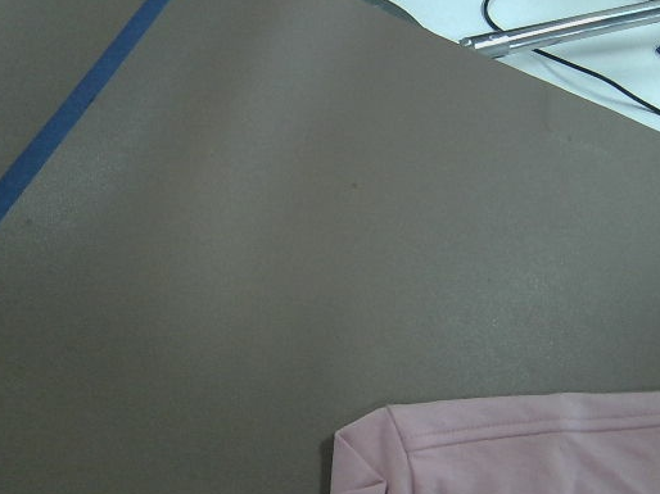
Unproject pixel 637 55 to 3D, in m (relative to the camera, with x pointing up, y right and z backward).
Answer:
(0.171, 0.275, -0.543)

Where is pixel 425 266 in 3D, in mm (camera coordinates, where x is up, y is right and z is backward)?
(-8, 39, -248)

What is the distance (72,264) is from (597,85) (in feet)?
1.50

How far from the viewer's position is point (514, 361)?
236mm

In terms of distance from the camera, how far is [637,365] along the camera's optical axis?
0.818 ft

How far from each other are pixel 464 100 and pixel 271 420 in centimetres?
18.6

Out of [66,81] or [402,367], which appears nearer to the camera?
[402,367]

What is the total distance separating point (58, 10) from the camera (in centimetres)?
26.5

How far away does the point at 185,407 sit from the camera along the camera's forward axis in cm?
19.6

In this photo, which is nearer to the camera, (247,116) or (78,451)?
(78,451)

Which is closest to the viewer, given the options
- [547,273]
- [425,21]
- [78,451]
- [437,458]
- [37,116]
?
[78,451]

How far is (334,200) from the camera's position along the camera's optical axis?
0.25 m

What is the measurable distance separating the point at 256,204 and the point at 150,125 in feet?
0.18

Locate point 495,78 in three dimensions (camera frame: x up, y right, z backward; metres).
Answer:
(0.087, 0.086, -0.315)

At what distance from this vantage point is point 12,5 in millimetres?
260

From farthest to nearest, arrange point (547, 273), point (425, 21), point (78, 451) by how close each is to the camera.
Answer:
point (425, 21)
point (547, 273)
point (78, 451)

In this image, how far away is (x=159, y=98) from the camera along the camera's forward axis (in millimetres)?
255

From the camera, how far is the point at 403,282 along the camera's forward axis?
0.24 metres

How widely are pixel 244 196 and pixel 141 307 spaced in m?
0.06

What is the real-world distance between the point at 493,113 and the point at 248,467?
0.678 feet

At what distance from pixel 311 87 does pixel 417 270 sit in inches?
3.97

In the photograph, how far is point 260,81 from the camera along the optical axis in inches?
10.78
